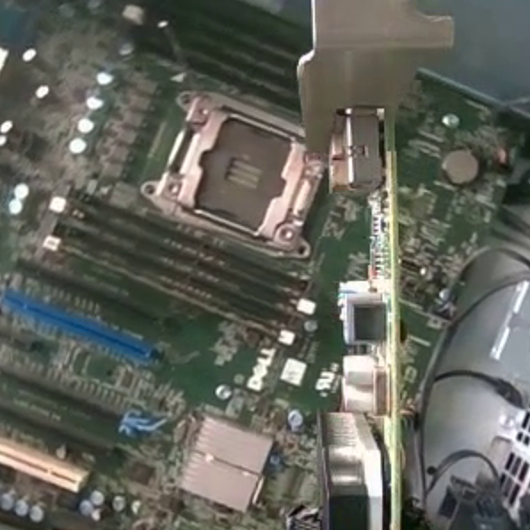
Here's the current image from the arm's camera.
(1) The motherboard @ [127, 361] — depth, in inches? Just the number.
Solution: 16
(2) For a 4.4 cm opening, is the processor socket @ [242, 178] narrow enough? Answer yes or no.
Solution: No
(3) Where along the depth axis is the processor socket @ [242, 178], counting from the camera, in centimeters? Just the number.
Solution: 40
